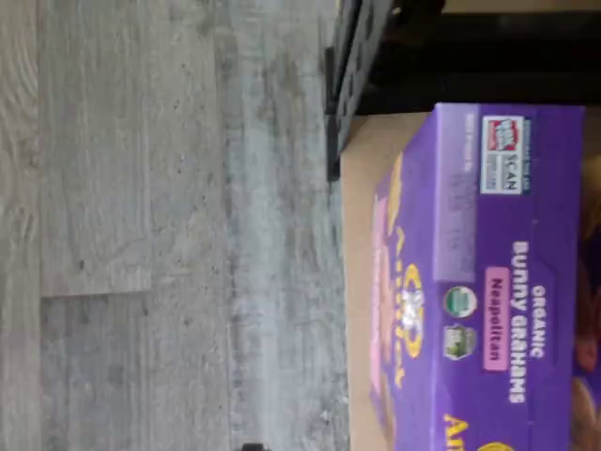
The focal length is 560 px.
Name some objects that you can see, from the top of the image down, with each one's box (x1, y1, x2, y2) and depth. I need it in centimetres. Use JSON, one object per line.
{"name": "black plastic crate", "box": [325, 0, 601, 181], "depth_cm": 31.0}
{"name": "purple bunny grahams box", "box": [370, 104, 584, 451], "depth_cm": 17.9}
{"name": "cardboard box", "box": [341, 109, 601, 451], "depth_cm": 38.6}

